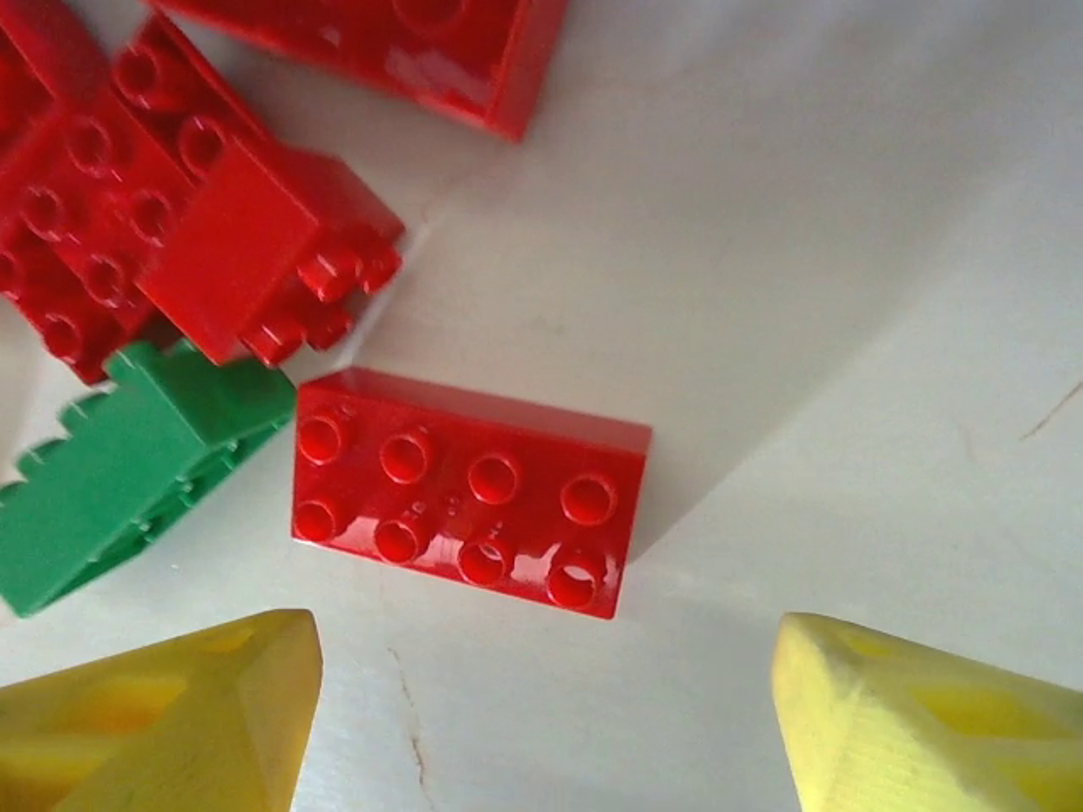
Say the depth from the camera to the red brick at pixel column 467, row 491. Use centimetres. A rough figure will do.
Maybe 11 cm.
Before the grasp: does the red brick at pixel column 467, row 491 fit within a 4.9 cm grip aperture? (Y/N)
Y
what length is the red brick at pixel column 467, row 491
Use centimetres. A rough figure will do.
Approximately 6 cm.
